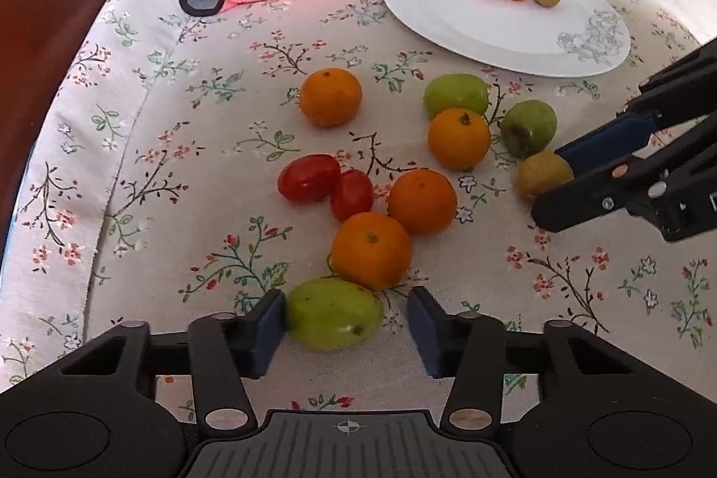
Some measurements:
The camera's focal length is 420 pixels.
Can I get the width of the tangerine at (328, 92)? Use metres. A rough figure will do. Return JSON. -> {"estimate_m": 0.03}
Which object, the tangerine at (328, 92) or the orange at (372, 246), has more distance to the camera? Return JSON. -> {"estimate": "tangerine"}
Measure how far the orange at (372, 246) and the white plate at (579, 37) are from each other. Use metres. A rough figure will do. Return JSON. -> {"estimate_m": 0.25}
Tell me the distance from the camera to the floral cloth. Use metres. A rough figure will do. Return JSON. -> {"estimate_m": 0.20}
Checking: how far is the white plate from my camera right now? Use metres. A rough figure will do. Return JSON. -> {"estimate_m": 0.27}
